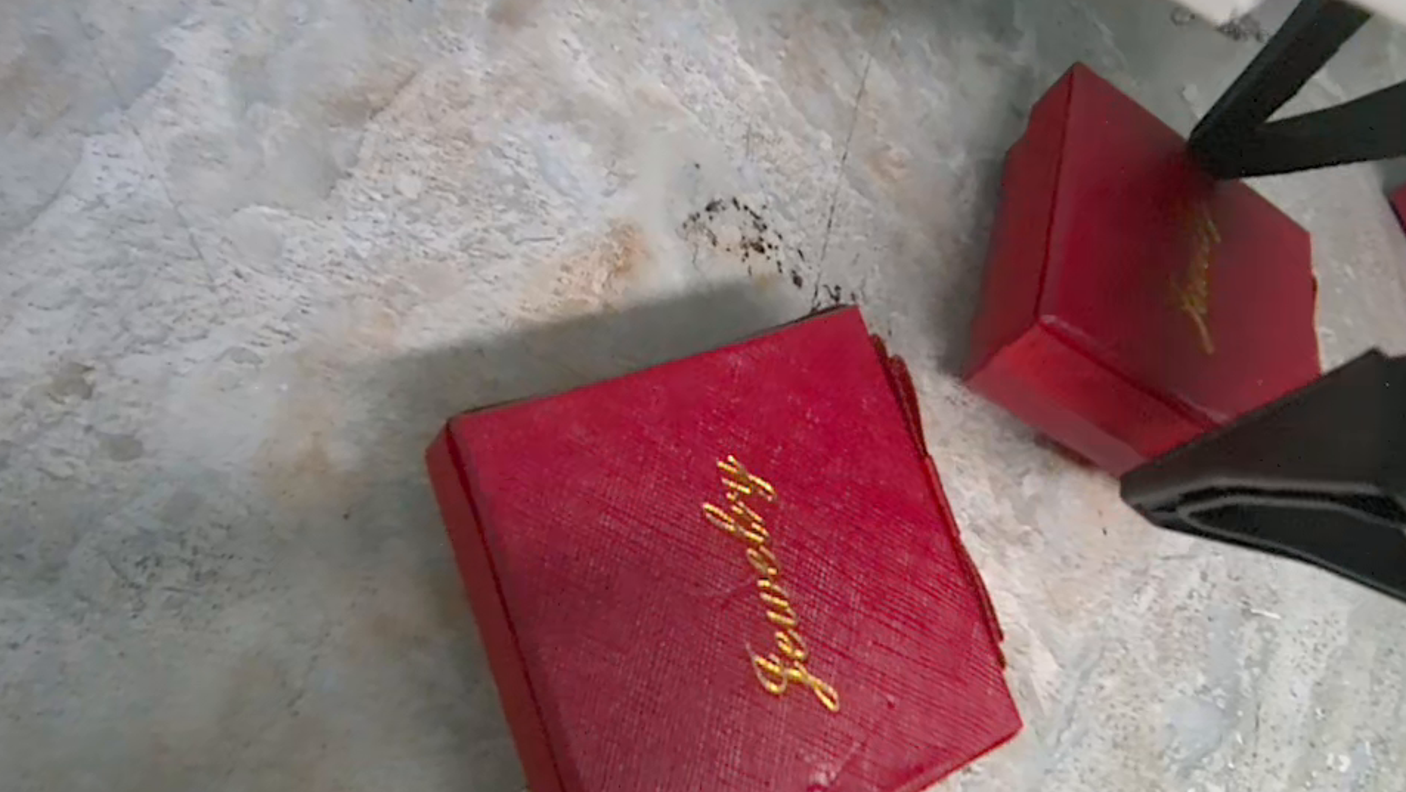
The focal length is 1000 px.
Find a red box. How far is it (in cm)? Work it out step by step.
Position in the image: (727, 599)
Edge pixels: (503, 708), (966, 554)
Apparent span = √((966 − 503)² + (708 − 554)²) = 488 px
True span ≈ 8.8 cm
Distance = focal length × true span / apparent span = 1000 × 8.8 / 488 = 18.0 cm
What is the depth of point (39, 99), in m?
0.18
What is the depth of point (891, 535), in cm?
18.9
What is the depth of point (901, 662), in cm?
18.2
